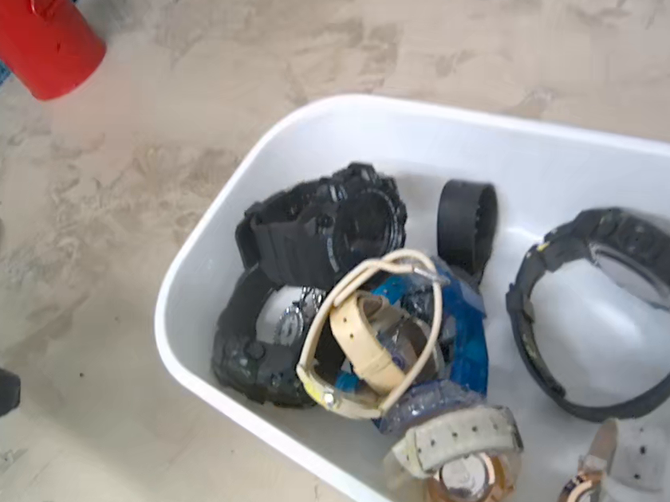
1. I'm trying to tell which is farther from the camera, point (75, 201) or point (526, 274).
Point (75, 201).
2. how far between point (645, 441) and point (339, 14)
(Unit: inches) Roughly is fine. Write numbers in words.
Fifteen inches.
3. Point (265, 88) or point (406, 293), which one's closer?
Point (406, 293).
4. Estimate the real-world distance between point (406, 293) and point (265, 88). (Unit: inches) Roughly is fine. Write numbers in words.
Ten inches.
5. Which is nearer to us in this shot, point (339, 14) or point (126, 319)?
Point (126, 319).
